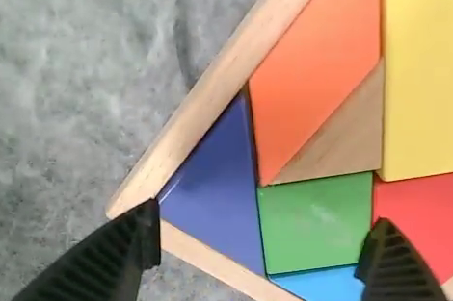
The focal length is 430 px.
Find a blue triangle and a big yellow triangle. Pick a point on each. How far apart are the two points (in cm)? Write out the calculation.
Blue triangle: pixel (207, 200), depth ≈ 14.1 cm
Big yellow triangle: pixel (439, 43), depth ≈ 11.7 cm
Gap across the image ≈ 7.6 cm
Depth gap = 14.1 - 11.7 = 2.4 cm
Straight-line distance = sqrt(gap across the image^2 + depth gap^2) = sqrt(7.6^2 + 2.4^2) = 8.0 cm
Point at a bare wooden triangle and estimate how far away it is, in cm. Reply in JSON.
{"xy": [346, 145], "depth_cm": 12.9}
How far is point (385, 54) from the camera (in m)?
0.118
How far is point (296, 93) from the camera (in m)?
0.122
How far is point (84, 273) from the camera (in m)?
0.095
